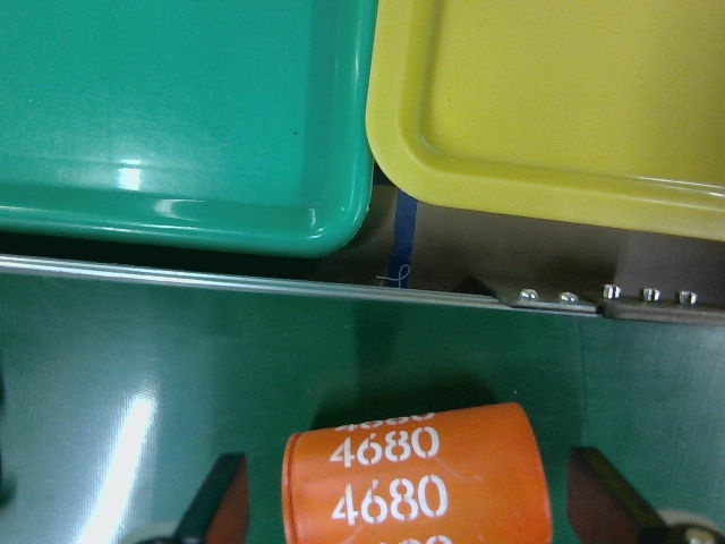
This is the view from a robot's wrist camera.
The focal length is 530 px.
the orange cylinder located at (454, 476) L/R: right
